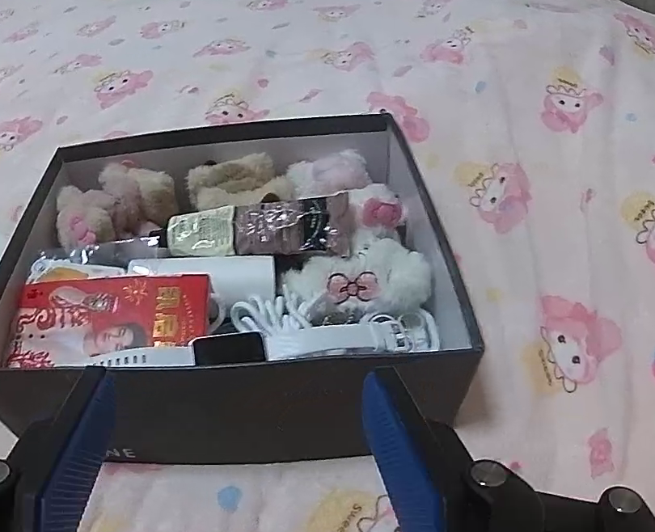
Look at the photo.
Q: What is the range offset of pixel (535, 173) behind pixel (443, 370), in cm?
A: 18.9 cm
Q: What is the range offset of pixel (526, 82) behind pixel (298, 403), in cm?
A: 24.3 cm
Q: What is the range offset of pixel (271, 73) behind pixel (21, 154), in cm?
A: 10.3 cm
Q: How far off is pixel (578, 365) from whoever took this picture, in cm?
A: 32.2 cm
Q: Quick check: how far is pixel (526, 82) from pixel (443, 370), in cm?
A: 39.4 cm
